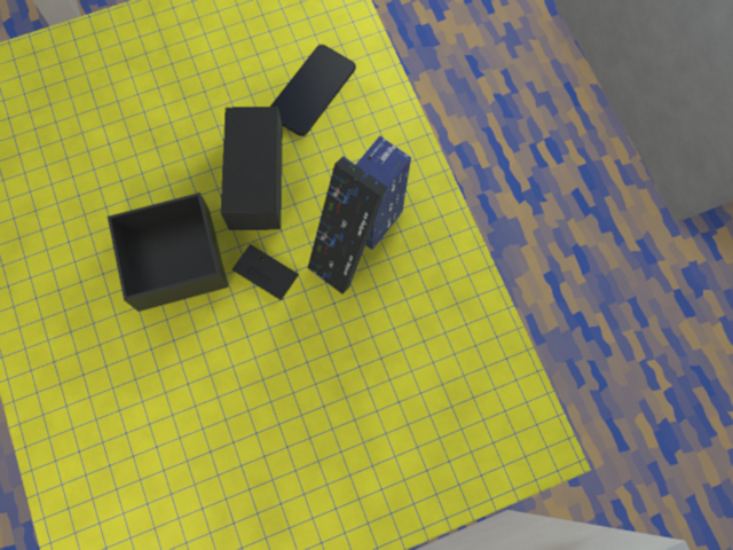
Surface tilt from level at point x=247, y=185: 0 deg
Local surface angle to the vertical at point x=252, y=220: 0 deg
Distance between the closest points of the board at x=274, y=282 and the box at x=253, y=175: 2.3 centimetres
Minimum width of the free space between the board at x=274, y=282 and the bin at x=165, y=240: 1.1 centimetres
